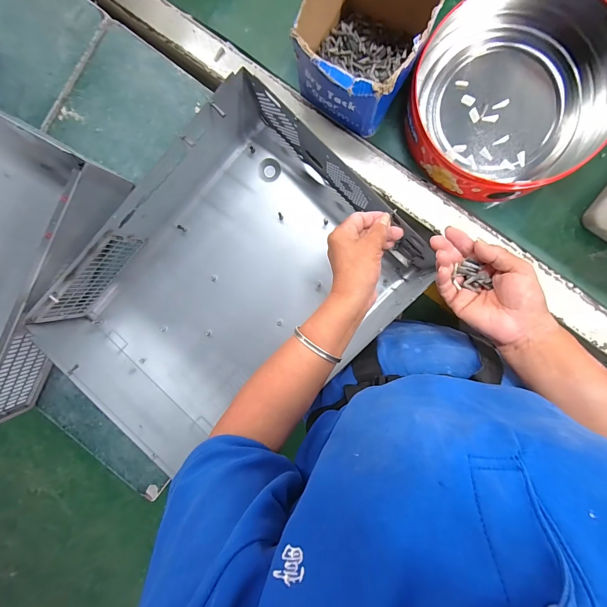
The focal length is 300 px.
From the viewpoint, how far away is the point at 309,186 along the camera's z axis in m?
0.449

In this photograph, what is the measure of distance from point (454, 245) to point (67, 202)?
464mm

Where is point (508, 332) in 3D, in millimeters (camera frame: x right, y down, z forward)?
(194, 27, 284)

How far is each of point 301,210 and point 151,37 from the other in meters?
0.346

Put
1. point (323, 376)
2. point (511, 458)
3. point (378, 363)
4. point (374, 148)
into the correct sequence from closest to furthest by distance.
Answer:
point (511, 458) → point (323, 376) → point (378, 363) → point (374, 148)

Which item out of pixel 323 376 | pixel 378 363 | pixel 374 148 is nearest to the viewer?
pixel 323 376

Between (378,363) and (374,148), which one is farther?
(374,148)

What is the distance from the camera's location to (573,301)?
0.428 metres

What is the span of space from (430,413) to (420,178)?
1.193 feet

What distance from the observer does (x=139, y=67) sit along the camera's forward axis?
461 millimetres

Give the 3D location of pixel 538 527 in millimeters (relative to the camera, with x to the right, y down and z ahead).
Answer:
(111, 106, 142)

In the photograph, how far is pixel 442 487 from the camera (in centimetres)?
15.8

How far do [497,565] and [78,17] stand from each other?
0.782 m

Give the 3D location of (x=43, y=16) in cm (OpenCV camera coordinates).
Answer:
(-40.6, -44.8, 46.9)

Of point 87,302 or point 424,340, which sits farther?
point 87,302

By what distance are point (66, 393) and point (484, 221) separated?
71.1 centimetres

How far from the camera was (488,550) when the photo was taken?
0.139 m

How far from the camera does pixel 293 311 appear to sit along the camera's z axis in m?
0.465

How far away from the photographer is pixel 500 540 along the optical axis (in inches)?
5.58

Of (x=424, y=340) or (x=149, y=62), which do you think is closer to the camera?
(x=424, y=340)

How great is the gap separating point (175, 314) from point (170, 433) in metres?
0.178

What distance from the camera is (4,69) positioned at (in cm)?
48.4

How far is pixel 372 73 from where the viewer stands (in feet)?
1.384
